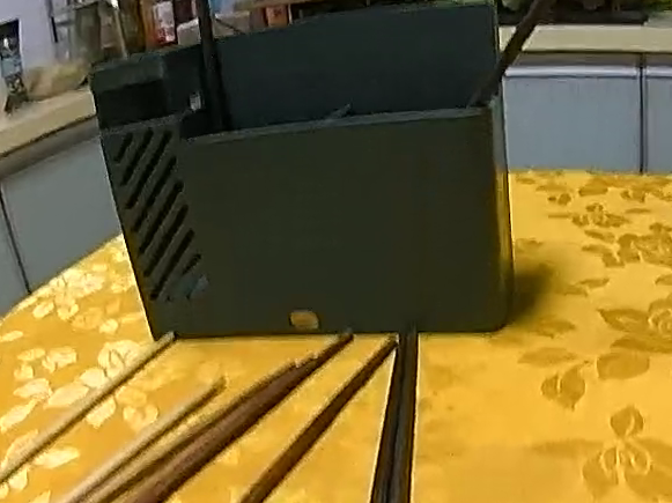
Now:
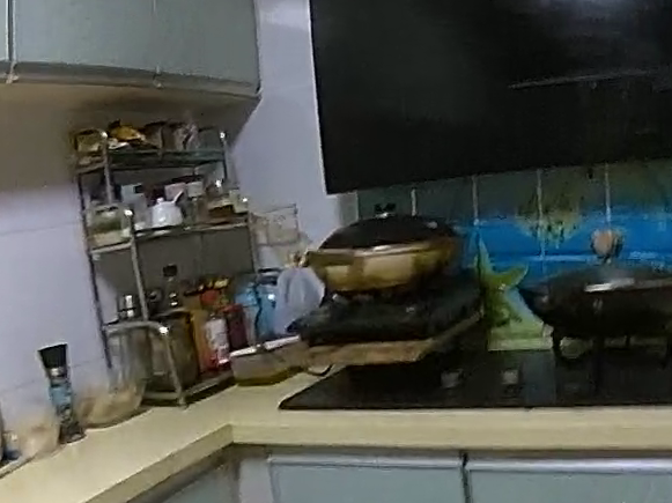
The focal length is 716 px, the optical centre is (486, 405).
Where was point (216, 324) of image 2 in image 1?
[164, 6]
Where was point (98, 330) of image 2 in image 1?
[48, 19]
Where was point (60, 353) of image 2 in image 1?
[12, 27]
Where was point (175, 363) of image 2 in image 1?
[123, 34]
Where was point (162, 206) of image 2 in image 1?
out of view
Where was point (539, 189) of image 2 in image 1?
out of view
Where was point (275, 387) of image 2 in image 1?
hidden
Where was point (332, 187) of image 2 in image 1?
out of view
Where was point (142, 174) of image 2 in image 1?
out of view
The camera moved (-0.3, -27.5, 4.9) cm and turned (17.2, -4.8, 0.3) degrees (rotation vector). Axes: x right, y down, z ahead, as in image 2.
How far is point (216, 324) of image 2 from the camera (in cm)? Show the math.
Same point in image 1: (164, 6)
Lens distortion: too large to triangulate
Estimated depth ≈ 149.4 cm
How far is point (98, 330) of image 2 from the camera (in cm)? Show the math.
Same point in image 1: (48, 19)
Lens distortion: too large to triangulate
Estimated depth ≈ 135.9 cm
